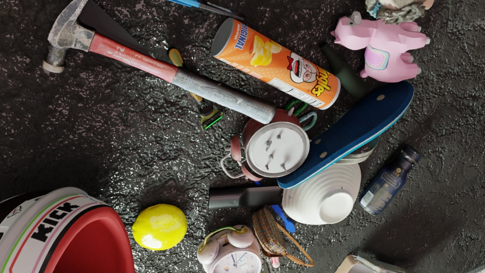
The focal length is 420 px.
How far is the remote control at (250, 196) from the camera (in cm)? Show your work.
Edge pixels: (208, 199), (282, 194)
Actual span across the view ≈ 13.7 cm
Span in the image = √((282 - 208)² + (199 - 194)²) = 74 px
Depth = focal length · actual span / span in the image = 420 · 13.7 / 74 = 77.8 cm
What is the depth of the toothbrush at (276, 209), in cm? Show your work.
Edge pixels: (258, 181), (294, 232)
Actual span across the view ≈ 12.3 cm
Span in the image = √((294 - 258)² + (232 - 181)²) = 62 px
Depth = focal length · actual span / span in the image = 420 · 12.3 / 62 = 83.3 cm
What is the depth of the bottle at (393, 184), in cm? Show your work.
Edge pixels: (415, 149), (365, 210)
Actual span across the view ≈ 16.4 cm
Span in the image = √((415 - 365)² + (210 - 149)²) = 79 px
Depth = focal length · actual span / span in the image = 420 · 16.4 / 79 = 87.2 cm
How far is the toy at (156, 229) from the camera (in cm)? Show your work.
Edge pixels: (132, 227), (187, 227)
Actual span across the view ≈ 9.7 cm
Span in the image = 187 - 132 = 55 px
Depth = focal length · actual span / span in the image = 420 · 9.7 / 55 = 74.1 cm
